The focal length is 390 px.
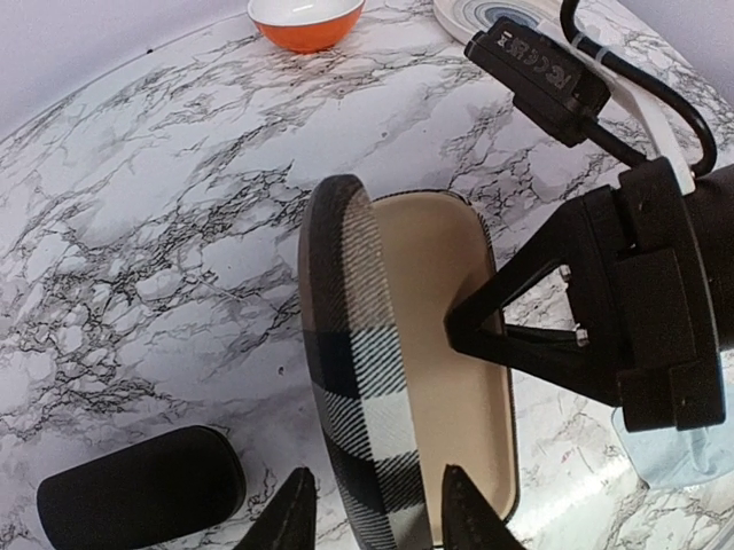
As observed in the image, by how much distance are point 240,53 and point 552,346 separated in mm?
411

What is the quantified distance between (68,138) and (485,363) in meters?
0.468

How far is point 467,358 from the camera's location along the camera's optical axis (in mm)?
159

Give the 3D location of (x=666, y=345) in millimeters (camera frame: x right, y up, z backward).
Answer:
(67, -14, -70)

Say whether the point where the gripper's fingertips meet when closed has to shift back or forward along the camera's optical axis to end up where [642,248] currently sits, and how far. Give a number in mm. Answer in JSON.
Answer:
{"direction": "back", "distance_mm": 20}

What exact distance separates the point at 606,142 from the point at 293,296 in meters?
0.202

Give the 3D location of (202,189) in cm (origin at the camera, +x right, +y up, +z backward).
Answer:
(-13.8, 7.5, -28.6)

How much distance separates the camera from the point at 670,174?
6.5cm

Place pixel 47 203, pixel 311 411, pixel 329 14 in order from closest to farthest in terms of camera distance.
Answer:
1. pixel 311 411
2. pixel 47 203
3. pixel 329 14

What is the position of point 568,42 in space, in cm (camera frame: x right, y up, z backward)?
(6.1, 7.5, -9.5)

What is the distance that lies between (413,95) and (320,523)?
0.341m

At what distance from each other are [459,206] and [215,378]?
7.25 inches

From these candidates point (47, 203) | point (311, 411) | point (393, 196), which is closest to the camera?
point (393, 196)

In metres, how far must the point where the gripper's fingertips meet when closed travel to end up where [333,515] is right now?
0.140

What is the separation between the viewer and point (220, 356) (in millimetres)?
237

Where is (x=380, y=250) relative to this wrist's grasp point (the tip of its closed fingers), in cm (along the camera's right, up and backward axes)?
(0.0, 6.0, 0.7)

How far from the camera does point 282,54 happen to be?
0.350 m

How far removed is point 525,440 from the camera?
0.216 metres

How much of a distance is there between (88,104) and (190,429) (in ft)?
1.316

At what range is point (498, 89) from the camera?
0.327m

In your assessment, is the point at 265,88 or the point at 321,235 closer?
the point at 321,235

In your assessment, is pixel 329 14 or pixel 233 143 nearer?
pixel 233 143

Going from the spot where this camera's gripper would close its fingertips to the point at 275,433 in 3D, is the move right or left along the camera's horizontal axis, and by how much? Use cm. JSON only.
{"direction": "left", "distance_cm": 6.1}

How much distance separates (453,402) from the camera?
156 mm

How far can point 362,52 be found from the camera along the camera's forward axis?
1.140 ft

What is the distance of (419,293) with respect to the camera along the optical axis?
0.154 meters
